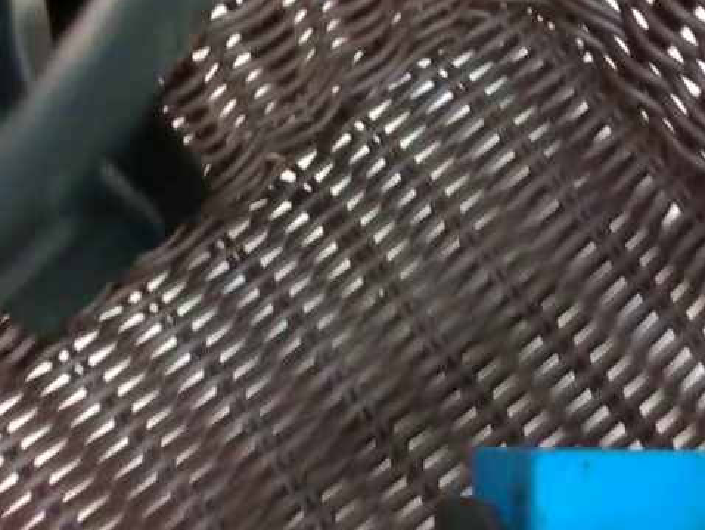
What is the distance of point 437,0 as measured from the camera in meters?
0.245

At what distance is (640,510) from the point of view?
9.3cm

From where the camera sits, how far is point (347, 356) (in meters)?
0.236

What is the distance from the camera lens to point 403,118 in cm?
25.4

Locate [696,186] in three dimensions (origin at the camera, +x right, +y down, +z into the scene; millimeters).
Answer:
(92, -21, 245)

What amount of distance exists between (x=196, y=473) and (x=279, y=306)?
0.049m

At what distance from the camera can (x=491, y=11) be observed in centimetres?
25.9

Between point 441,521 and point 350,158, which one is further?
point 350,158

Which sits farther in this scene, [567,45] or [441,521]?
[567,45]

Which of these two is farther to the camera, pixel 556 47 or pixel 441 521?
pixel 556 47

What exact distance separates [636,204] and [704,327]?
37mm

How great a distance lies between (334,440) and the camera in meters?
0.230

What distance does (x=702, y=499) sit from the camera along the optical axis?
0.093 metres

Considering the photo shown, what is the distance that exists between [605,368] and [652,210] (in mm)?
46

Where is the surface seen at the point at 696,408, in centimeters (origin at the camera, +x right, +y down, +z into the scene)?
(8.7, 3.7, 23.0)

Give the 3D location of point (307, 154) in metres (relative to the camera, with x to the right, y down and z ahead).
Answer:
(-0.013, -0.031, 0.252)

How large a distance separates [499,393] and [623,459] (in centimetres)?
13.9

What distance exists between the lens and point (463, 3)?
0.253 metres

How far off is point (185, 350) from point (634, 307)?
11.9cm

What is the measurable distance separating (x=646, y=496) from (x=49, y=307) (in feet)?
0.450

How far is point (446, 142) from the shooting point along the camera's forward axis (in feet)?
0.828
